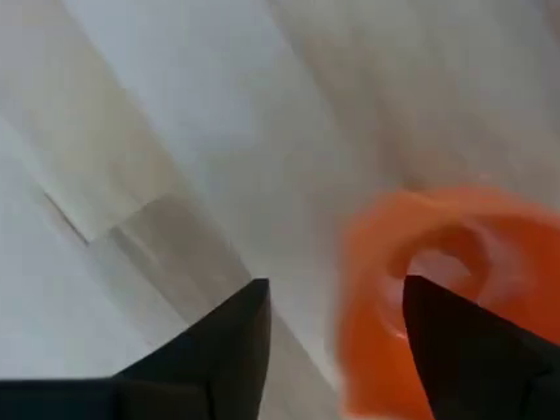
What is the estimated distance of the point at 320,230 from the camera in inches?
4.70

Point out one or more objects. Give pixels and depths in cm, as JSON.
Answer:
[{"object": "orange measuring cup", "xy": [489, 290], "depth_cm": 11.8}]

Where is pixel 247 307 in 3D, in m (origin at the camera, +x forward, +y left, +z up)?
(0.085, 0.007, -0.020)

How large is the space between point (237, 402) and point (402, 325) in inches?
2.73

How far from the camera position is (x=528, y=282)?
115 mm

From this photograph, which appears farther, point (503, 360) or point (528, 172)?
point (528, 172)

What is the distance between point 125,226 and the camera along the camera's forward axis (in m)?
0.13

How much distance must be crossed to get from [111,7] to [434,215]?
10.0cm

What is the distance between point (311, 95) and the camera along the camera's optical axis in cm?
10.9

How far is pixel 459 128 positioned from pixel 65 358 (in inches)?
5.66

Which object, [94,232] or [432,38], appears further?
[94,232]

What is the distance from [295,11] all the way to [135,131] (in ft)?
0.17

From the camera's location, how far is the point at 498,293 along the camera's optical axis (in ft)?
0.39

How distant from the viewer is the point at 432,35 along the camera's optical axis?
0.10m

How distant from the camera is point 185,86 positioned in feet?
0.37

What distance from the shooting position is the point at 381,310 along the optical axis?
0.12 metres

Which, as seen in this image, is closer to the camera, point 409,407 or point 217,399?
point 217,399

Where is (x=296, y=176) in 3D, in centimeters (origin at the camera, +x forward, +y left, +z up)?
(11.6, -0.5, 0.9)
